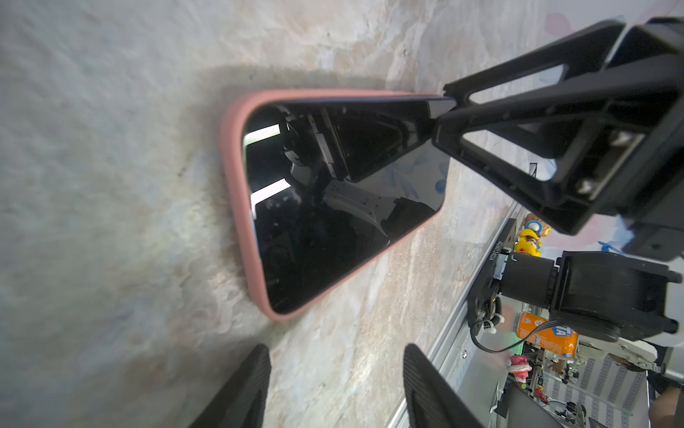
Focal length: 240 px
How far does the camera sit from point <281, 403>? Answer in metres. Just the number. 0.108
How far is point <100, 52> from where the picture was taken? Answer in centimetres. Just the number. 5.4
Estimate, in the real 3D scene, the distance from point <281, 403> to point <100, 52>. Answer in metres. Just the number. 0.129
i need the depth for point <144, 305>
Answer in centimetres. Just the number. 6.7
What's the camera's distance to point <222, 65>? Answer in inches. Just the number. 2.8
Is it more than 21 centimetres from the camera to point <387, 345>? No.
